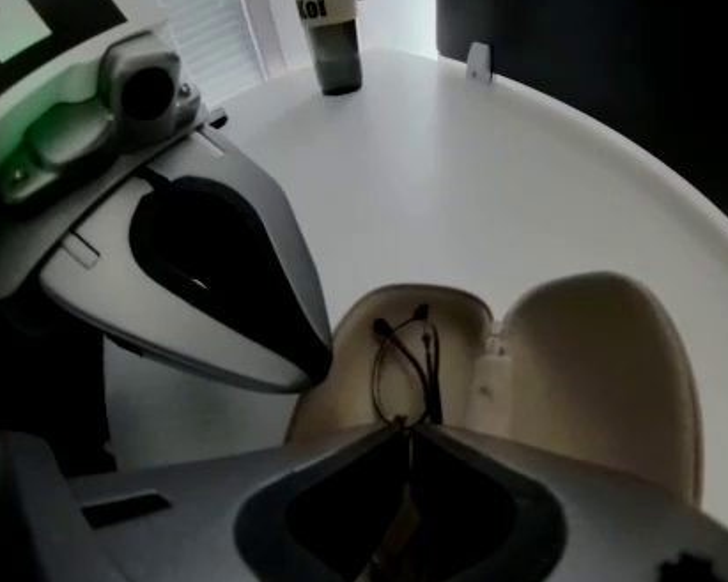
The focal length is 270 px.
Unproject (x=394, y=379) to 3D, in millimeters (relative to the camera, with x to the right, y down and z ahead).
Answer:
(15, 46, 135)

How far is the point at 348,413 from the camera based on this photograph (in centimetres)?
13.4

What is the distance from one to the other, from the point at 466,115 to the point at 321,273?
0.269 meters

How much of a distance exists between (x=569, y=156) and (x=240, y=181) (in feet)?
1.012

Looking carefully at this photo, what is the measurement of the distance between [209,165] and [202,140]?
0.016 metres

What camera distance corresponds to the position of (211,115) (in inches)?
14.98

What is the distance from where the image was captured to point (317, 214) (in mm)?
224

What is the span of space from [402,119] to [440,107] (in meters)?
0.060

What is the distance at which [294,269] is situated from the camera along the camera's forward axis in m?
0.104

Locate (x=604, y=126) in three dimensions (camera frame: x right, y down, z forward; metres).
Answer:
(0.291, -0.210, 0.215)

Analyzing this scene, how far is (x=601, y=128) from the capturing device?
22.2 cm

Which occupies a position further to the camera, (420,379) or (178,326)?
(420,379)

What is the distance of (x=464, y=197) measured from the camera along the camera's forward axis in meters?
0.206

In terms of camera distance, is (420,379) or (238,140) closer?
(420,379)

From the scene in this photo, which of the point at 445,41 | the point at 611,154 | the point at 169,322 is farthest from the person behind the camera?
the point at 445,41

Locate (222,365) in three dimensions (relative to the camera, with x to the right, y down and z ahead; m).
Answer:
(-0.046, 0.024, 0.082)

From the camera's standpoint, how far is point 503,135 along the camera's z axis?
245 millimetres

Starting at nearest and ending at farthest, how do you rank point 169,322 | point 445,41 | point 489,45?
point 169,322 → point 489,45 → point 445,41

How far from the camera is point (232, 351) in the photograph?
0.085 meters

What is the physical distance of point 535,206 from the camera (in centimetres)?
18.9

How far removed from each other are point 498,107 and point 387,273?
29.9cm

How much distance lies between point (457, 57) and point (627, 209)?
38.5 cm
